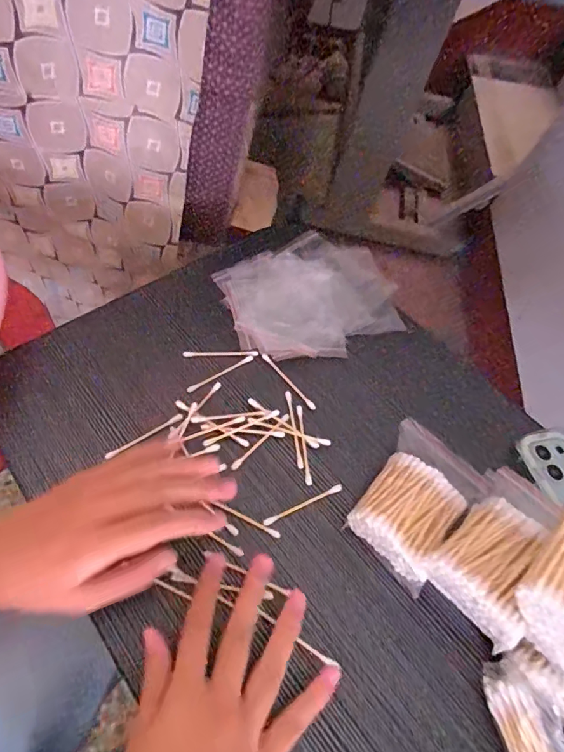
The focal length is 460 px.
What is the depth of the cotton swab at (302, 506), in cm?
35.4
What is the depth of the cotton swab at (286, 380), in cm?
41.7
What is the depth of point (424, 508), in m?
0.33
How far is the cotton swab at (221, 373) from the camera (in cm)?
41.6
